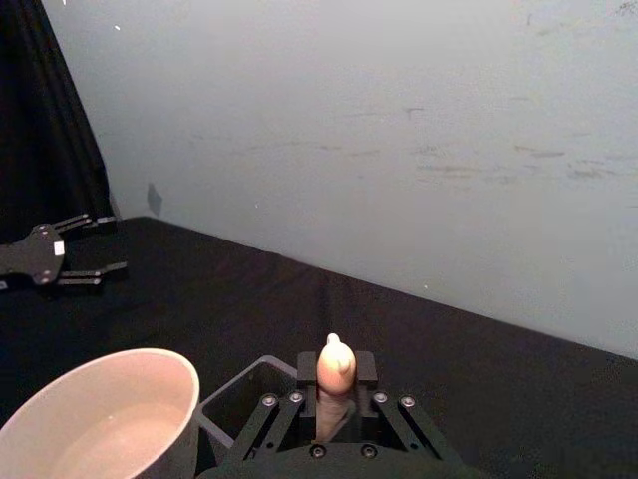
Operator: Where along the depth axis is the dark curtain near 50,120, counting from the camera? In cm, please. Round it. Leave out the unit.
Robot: 86
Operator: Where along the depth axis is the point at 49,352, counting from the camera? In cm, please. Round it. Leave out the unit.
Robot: 45
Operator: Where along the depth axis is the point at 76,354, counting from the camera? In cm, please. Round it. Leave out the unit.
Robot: 44
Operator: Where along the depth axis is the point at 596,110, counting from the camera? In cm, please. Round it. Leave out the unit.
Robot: 30
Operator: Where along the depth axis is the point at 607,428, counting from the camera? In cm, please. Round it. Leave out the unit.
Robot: 29
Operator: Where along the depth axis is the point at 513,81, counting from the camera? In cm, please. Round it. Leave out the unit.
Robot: 33
